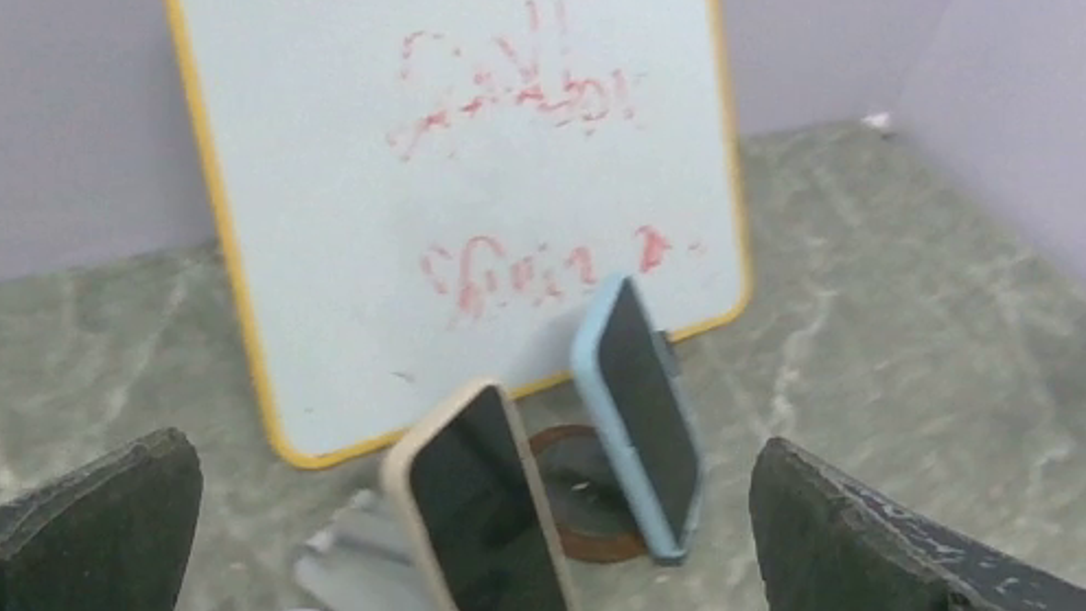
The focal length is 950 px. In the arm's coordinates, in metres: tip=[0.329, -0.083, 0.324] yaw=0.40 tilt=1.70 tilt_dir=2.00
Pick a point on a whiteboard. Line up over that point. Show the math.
Whiteboard: pixel (452, 58)
Where the gripper would land: below the picture
Error right in the picture ≈ -0.005 m
Error up in the picture ≈ 0.384 m
Picture right, in the arm's axes = (cos(yaw), sin(yaw)) = (cos(0.40), sin(0.40)) = (0.921, 0.389)
Picture up, in the arm's axes = (-sin(yaw), cos(yaw)) = (-0.389, 0.921)
Move = error right × picture right + error up × picture up = -0.005 × (0.921, 0.389) + 0.384 × (-0.389, 0.921) = (-0.154, 0.352) m
Goal = tip + move = (0.329, -0.083) + (-0.154, 0.352) = (0.175, 0.269) m
Distance to move = √((-0.154)² + 0.352²) = 0.384 m
Lined up already (within 0.02 m)? 0.384 ≥ 0.02, so no
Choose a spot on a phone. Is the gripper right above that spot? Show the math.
Phone: pixel (625, 379)
Where the gripper would land: below the picture
Error right in the picture ≈ 0.103 m
Error up in the picture ≈ 0.231 m
Picture right, in the arm's axes = (cos(yaw), sin(yaw)) = (cos(0.40), sin(0.40)) = (0.921, 0.389)
Picture up, in the arm's axes = (-sin(yaw), cos(yaw)) = (-0.389, 0.921)
Move = error right × picture right + error up × picture up = 0.103 × (0.921, 0.389) + 0.231 × (-0.389, 0.921) = (0.005, 0.253) m
Goal = tip + move = (0.329, -0.083) + (0.005, 0.253) = (0.334, 0.170) m
Distance to move = √(0.005² + 0.253²) = 0.253 m
Lined up (within 0.02 m)? 0.253 ≥ 0.02, so no
